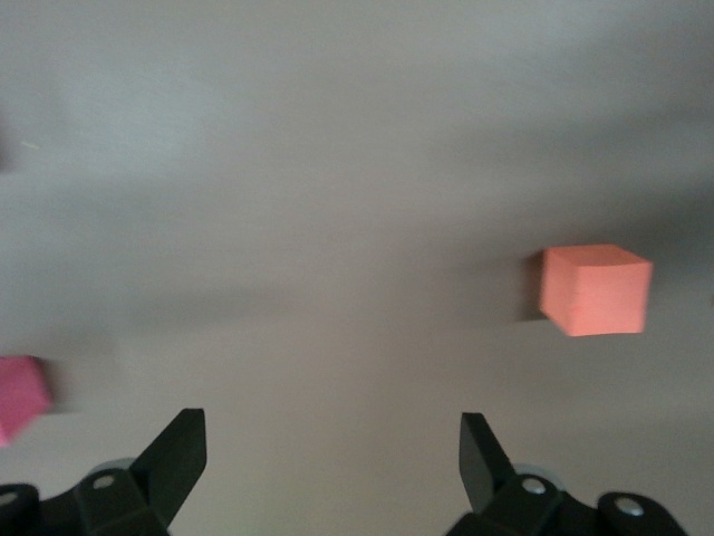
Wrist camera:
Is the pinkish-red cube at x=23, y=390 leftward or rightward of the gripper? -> left
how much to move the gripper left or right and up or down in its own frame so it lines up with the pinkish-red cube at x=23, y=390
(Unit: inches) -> 12 left / 3 down
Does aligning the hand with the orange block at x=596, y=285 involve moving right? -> yes
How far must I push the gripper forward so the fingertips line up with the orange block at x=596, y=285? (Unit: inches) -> 7
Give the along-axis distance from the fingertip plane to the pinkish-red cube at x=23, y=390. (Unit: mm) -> 243
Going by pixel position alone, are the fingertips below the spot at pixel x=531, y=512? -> no
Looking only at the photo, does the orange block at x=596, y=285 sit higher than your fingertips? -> yes
